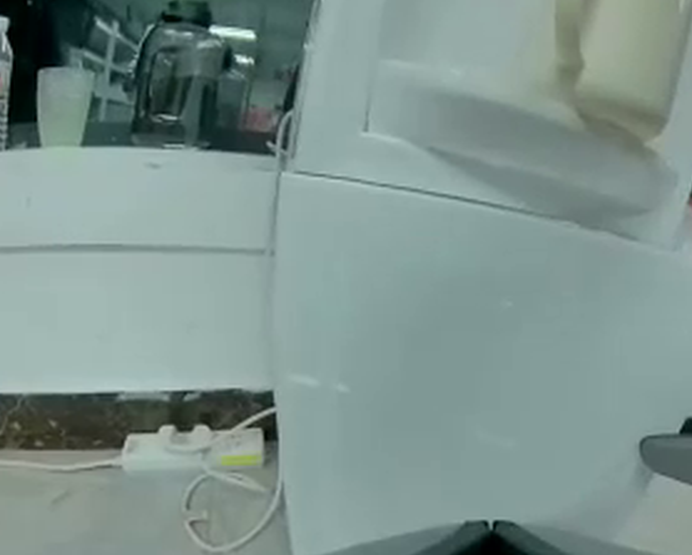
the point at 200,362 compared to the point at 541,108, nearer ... The point at 541,108.
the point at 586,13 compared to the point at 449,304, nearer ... The point at 586,13.
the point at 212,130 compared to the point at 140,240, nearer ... The point at 140,240.
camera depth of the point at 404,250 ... 195 mm.
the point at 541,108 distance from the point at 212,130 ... 560 mm.
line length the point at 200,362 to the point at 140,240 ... 165 mm.
